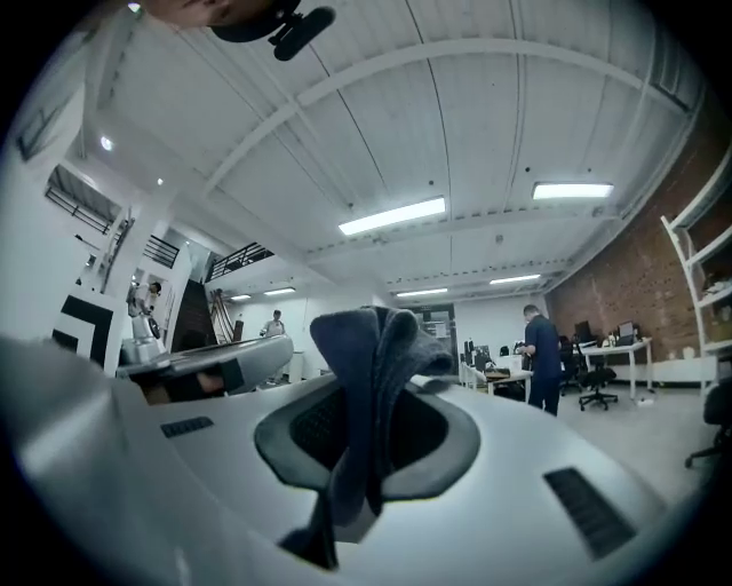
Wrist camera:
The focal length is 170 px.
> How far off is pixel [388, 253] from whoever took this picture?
Around 3.22 metres
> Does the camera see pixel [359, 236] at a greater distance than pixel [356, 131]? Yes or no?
Yes
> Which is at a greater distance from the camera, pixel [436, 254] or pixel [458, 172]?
Pixel [436, 254]
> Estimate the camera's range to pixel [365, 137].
Around 1.30 metres
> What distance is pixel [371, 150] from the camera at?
Around 1.42 metres
